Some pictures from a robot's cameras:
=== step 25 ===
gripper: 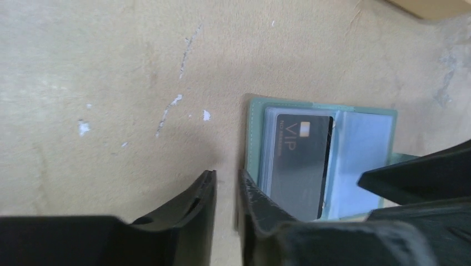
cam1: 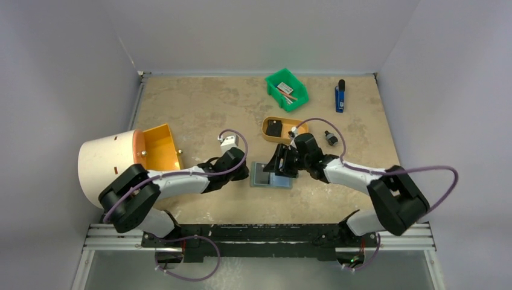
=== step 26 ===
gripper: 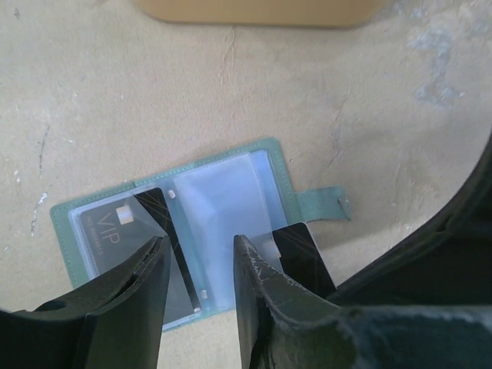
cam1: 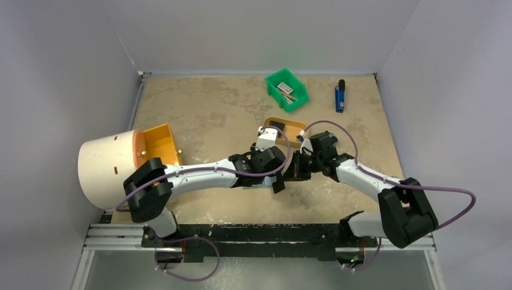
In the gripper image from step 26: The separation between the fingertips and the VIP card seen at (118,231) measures 96 mm.
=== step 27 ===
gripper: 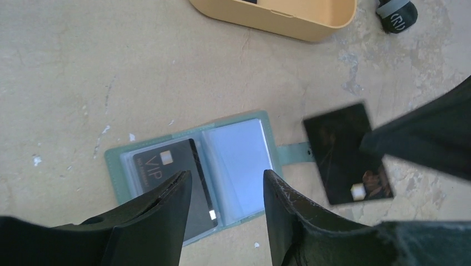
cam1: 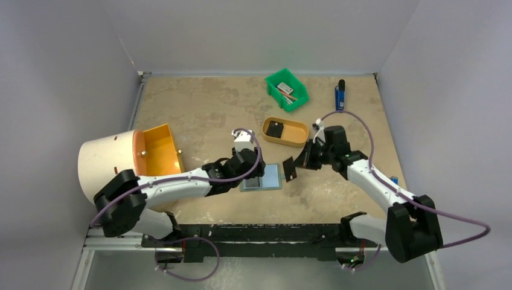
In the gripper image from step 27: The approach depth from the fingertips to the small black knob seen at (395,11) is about 246 mm.
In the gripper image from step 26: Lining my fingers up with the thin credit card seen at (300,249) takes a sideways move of 53 mm to the right.
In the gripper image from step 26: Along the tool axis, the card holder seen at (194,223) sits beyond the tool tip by 47 mm.
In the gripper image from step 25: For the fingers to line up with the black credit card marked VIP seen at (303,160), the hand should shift 56 mm to the right.
